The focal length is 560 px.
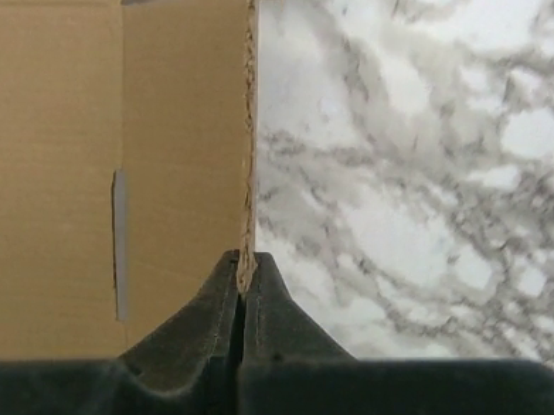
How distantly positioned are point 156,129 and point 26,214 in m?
0.065

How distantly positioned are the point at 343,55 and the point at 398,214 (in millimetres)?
106

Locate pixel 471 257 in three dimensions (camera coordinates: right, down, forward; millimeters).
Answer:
(126, 32, 363)

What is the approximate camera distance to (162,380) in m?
0.069

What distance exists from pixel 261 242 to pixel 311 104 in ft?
0.297

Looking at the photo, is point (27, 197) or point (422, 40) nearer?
point (27, 197)

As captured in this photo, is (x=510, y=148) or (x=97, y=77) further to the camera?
(x=510, y=148)

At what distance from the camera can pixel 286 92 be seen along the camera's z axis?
13.35 inches

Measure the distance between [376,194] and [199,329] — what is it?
0.270m

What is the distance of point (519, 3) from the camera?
38.0 cm

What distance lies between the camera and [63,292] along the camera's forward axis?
0.218 metres

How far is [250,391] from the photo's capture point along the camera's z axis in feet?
0.107

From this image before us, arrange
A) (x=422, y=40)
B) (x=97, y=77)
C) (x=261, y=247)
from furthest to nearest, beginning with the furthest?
(x=422, y=40) → (x=261, y=247) → (x=97, y=77)

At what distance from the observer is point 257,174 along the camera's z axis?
1.092ft

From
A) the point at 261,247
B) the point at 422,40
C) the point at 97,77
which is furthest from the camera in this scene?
the point at 422,40

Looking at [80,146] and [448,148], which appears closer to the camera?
[80,146]

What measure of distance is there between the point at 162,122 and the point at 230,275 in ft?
0.305

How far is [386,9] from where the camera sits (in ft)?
1.169

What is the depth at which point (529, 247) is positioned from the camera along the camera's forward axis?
0.373 m

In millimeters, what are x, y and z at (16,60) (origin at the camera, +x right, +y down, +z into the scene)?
(-99, -56, 208)

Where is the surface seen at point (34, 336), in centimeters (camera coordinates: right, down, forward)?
(-9.7, 5.2, 22.2)

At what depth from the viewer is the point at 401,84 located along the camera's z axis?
357 mm
